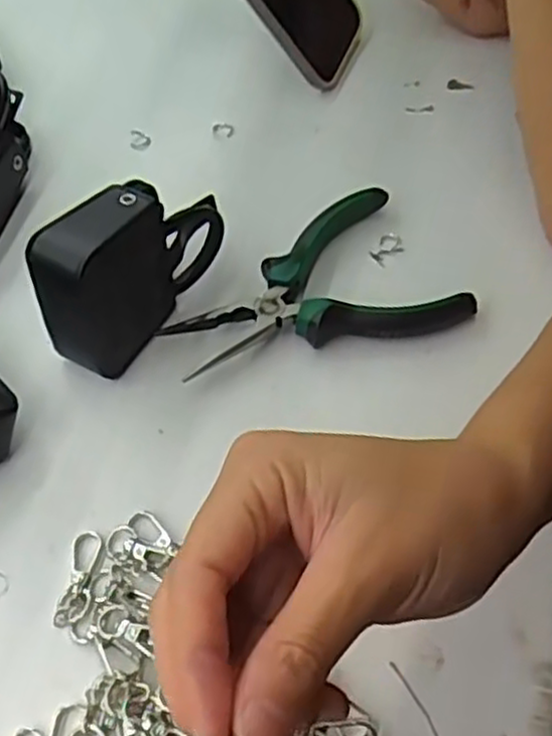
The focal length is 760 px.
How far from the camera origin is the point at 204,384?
0.37 meters

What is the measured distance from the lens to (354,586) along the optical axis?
192 mm

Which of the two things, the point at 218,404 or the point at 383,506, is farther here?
the point at 218,404

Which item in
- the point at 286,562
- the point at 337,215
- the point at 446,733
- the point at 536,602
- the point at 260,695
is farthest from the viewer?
the point at 337,215

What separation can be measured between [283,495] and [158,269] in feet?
0.66

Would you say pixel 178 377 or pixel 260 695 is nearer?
pixel 260 695

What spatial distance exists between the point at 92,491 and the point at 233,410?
0.08 m

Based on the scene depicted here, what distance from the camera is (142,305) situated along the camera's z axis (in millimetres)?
374

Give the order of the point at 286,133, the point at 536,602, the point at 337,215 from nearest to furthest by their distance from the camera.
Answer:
the point at 536,602 < the point at 337,215 < the point at 286,133

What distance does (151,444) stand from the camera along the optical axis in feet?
1.20

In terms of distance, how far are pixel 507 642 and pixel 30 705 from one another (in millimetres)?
192

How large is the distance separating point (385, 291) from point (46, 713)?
0.854 ft

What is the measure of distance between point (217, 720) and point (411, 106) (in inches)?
16.69

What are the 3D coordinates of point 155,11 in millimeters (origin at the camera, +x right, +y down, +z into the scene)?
(-82, -243, 525)

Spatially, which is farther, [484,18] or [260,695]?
[484,18]

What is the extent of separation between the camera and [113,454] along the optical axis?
1.188ft

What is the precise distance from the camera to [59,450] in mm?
364

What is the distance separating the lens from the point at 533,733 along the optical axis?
0.943 feet

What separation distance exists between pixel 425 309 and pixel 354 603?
22.4 centimetres

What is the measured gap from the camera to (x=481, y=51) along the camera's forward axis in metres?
0.54

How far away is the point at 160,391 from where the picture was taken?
0.38m

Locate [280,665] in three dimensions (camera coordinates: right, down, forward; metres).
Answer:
(0.001, 0.071, 0.180)

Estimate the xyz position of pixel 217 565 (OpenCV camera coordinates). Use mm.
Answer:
(-15, 50, 193)
